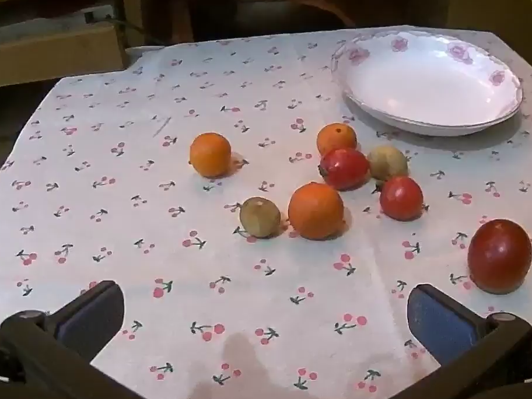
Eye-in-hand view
Q1. From the camera's point of view, does the white floral plate at (429, 84) need to move closer or farther to get to the cherry-print cloth at (234, 319)?
(1) closer (2) farther
A1. (1)

Q2. Is the small beige fruit at (260, 216) skinnier than 0.06 m?
(1) Yes (2) No
A2. (1)

Q3. On the image's horizontal axis, does the small beige fruit at (260, 216) fall left or right of the white floral plate at (429, 84)?
(1) right (2) left
A3. (2)

